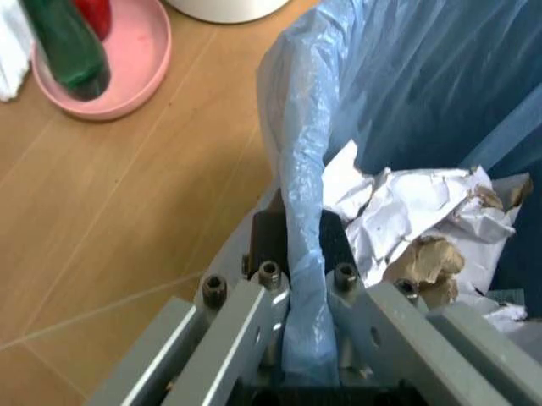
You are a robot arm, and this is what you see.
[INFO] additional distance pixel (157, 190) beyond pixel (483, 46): 0.226 m
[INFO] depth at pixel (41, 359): 0.326 m
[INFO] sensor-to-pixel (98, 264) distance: 0.363 m
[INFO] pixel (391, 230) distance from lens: 0.162 m
